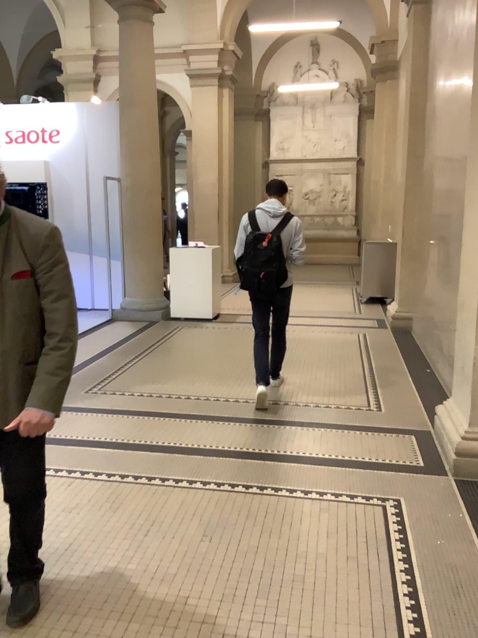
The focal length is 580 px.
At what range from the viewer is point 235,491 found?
10.4 ft

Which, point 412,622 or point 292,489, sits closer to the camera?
point 412,622

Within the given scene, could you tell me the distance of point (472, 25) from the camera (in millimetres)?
3418

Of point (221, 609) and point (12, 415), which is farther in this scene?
point (221, 609)

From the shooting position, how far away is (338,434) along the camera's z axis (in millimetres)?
3972

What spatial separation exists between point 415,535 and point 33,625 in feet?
5.54

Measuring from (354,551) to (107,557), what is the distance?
110cm

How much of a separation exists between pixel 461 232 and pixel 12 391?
283cm

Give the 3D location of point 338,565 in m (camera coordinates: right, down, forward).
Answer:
(0.43, 1.06, 2.52)

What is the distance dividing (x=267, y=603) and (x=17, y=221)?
170 cm

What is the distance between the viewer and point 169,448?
3758 mm

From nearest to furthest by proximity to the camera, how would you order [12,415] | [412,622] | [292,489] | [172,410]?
[12,415] < [412,622] < [292,489] < [172,410]

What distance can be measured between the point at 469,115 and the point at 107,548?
313cm

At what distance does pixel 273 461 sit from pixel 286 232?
179 centimetres

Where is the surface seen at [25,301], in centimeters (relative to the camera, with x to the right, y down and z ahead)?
(-71, -6, 194)

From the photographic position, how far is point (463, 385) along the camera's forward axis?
355 centimetres

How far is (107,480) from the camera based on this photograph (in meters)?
3.30

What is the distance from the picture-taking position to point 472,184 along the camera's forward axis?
11.3 ft

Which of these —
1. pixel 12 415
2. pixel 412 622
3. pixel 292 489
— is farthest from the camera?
pixel 292 489

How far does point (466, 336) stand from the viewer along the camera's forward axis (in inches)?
138

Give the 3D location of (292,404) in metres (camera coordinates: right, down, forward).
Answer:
(0.42, 0.67, 4.55)

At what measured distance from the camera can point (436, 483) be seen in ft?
10.7
